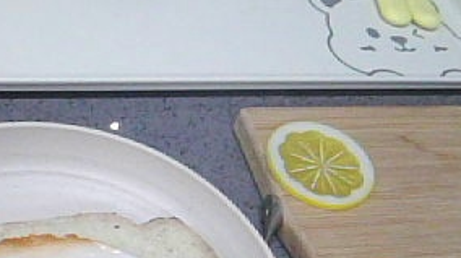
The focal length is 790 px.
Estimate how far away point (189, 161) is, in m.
0.417
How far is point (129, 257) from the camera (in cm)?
33.5
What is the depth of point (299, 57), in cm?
49.6
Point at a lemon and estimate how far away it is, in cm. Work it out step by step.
Position in the image: (318, 164)
Edge pixels: (270, 140), (370, 190)
Size in the image = √((370 - 270)² + (190 - 140)²) = 112 px
True size ≈ 5.7 cm
Distance from the camera = focal length × true size / size in the image = 790 × 5.7 / 112 = 40.2 cm
